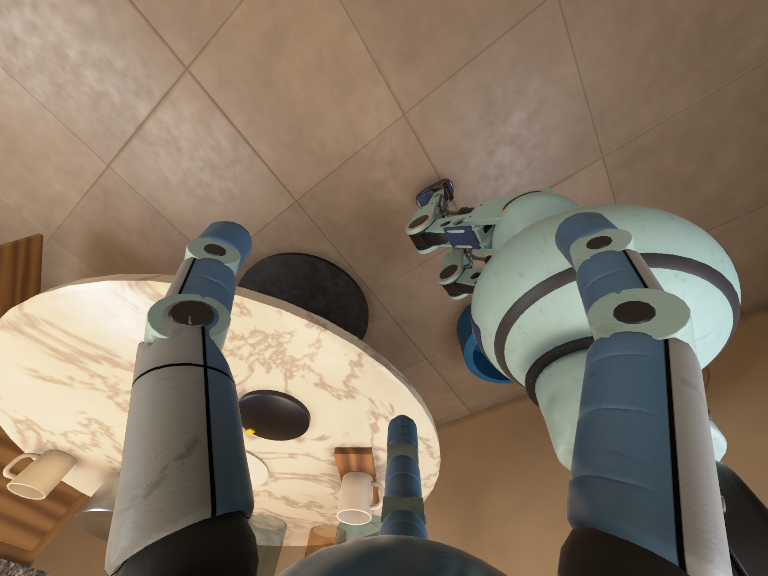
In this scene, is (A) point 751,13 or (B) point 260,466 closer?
(B) point 260,466

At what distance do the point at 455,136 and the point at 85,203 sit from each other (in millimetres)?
1618

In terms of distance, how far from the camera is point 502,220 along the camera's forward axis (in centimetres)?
54.2

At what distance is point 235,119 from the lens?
1.03 metres

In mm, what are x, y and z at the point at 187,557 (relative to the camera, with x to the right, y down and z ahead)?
(-28, 38, 38)

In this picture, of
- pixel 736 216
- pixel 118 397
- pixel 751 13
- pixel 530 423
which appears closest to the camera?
pixel 118 397

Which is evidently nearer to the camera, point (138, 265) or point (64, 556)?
point (138, 265)

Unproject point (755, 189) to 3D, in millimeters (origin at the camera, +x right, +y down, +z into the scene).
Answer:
(1476, -391, 1089)

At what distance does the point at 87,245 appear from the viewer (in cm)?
132.2

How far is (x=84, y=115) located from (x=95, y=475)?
4.209 ft

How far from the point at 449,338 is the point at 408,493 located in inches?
57.71

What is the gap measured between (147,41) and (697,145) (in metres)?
1.99

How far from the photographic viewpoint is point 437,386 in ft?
5.68

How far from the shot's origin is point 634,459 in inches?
1.70

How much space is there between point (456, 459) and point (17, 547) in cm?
202.3

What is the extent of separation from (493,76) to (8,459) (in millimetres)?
2486

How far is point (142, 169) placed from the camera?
1135mm

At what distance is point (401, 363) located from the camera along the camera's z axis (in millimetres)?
1642

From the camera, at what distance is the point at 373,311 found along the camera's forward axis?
4.779ft

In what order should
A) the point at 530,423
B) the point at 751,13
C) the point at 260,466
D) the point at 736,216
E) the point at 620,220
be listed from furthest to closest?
1. the point at 530,423
2. the point at 736,216
3. the point at 751,13
4. the point at 260,466
5. the point at 620,220

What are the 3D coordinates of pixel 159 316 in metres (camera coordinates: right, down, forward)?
(-0.053, 0.007, 0.065)

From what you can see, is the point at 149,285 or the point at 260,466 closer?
the point at 149,285

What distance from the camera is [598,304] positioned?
0.07m
